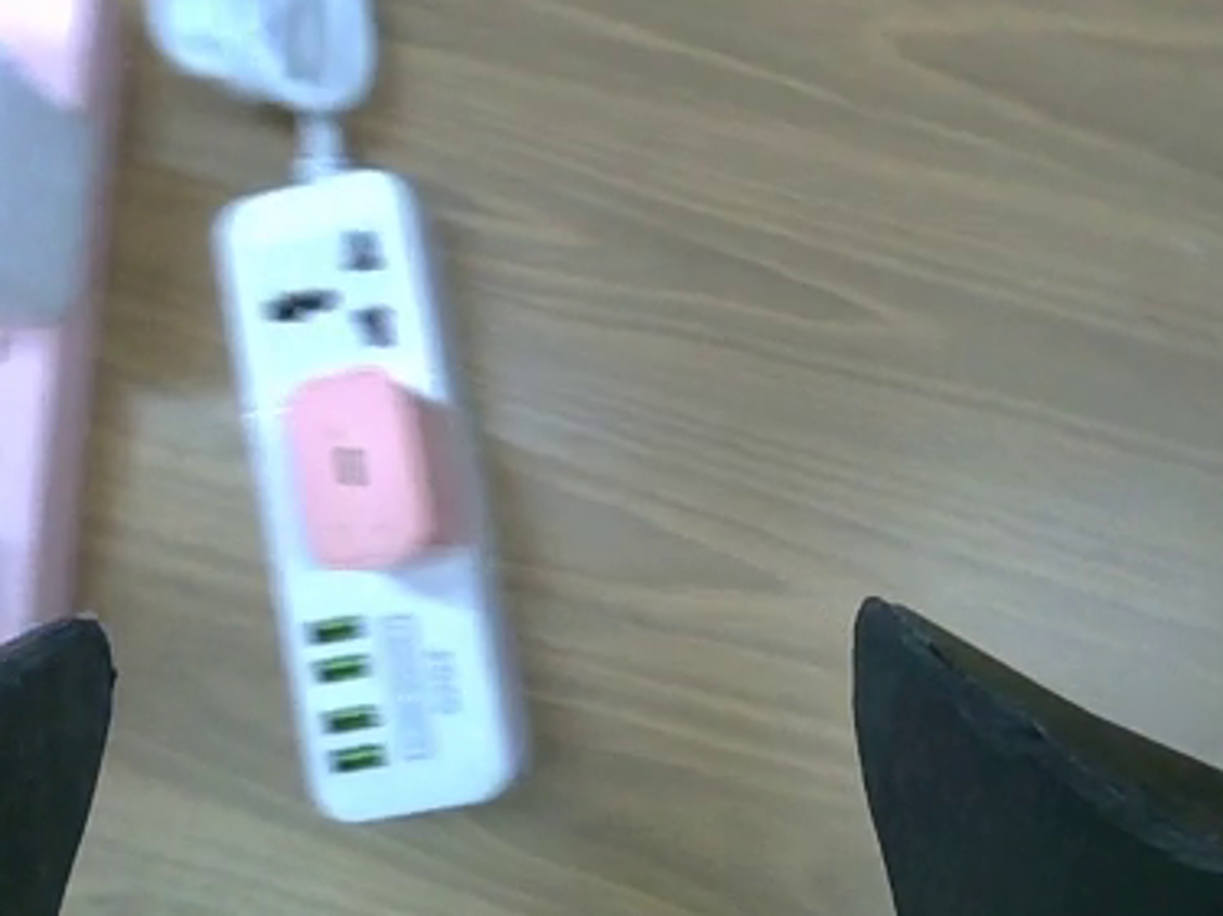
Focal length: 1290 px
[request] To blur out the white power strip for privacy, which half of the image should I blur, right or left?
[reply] left
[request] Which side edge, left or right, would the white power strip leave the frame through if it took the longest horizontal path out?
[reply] right
